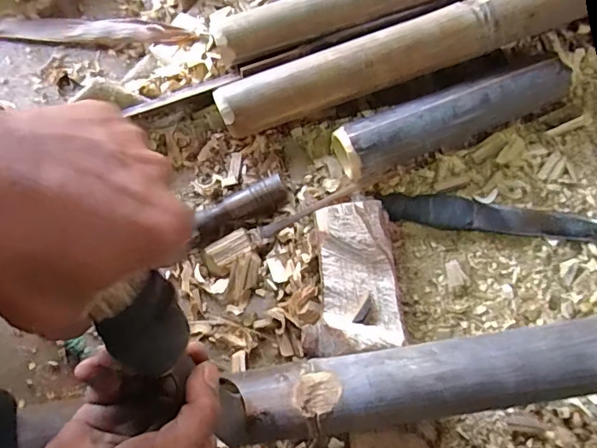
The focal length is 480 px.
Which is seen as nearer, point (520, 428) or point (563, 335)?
point (563, 335)

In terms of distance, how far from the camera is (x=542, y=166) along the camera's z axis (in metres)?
0.517

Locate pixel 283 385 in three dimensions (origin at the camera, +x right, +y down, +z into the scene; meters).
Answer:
(-0.012, 0.128, 0.379)

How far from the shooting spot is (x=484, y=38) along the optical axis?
469 mm

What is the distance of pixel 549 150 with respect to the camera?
522 mm

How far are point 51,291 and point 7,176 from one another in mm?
50

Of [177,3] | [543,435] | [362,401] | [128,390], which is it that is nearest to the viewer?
[128,390]

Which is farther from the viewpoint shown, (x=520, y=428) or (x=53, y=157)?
(x=520, y=428)

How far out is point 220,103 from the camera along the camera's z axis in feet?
1.568

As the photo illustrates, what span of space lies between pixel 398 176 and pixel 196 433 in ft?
1.126

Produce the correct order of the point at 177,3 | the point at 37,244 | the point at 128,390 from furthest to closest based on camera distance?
1. the point at 177,3
2. the point at 128,390
3. the point at 37,244

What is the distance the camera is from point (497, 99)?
48.2 centimetres

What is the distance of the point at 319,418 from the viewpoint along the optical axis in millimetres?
370

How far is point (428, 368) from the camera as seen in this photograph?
37.4 cm

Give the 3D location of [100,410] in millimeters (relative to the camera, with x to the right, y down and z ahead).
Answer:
(-119, 112, 288)

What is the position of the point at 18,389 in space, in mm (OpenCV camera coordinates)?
(-266, 157, 454)

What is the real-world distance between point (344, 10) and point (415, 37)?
7.9 centimetres

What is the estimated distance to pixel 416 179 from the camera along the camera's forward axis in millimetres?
514

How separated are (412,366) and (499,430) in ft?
0.518

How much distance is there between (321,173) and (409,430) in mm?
258

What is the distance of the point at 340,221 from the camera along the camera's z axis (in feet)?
1.453

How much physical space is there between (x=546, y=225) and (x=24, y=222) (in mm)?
481

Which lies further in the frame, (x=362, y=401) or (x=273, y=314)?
(x=273, y=314)
